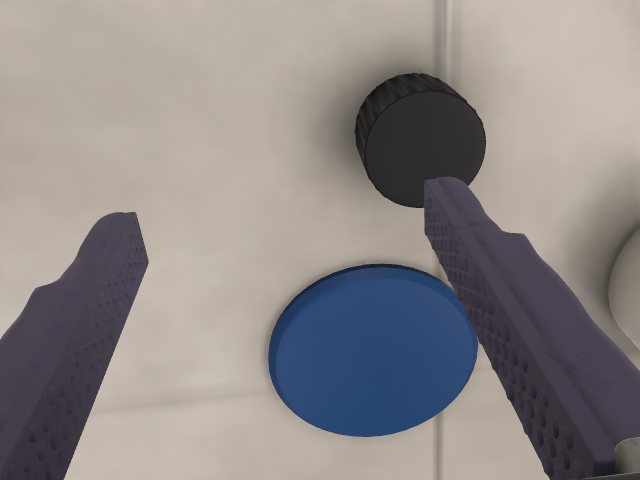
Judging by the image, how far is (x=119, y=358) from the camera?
0.316 metres

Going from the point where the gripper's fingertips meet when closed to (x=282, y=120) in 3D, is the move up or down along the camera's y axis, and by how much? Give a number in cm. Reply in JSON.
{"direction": "up", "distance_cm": 4.8}

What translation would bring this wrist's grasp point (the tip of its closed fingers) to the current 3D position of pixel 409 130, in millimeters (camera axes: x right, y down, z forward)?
(46, -38, 65)

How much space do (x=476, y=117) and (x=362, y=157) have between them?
49mm

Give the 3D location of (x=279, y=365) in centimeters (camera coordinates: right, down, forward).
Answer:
(-2.2, 6.8, 31.5)

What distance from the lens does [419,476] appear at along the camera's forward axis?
14.65 inches

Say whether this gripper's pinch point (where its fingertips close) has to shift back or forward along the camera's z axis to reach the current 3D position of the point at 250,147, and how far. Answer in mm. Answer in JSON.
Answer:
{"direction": "forward", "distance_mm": 100}

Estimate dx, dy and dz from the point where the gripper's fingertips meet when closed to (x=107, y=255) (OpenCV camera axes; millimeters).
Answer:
(-41, 9, -28)

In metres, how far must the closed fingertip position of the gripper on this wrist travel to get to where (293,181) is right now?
0.111

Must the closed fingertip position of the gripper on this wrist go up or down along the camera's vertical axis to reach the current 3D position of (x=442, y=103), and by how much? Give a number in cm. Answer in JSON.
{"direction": "up", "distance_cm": 4.8}

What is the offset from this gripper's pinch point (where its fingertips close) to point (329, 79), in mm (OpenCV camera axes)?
(14, -65, 88)

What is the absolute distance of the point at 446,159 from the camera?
240 mm

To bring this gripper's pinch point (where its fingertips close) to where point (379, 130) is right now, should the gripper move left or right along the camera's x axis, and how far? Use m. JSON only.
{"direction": "right", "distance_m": 0.034}

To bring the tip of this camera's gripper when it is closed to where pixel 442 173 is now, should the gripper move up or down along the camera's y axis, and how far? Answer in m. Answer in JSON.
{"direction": "up", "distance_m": 0.022}

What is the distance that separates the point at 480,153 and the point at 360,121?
2.08 inches

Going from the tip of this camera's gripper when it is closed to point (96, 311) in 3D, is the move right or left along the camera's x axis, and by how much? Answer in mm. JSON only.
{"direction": "left", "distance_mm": 37}

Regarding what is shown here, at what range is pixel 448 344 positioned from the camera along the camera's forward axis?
31.5cm

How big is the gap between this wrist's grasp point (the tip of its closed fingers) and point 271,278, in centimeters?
13.5

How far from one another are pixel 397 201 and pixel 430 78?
5.4 centimetres

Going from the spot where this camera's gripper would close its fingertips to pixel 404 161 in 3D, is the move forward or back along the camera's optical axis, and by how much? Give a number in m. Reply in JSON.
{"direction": "forward", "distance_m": 0.071}
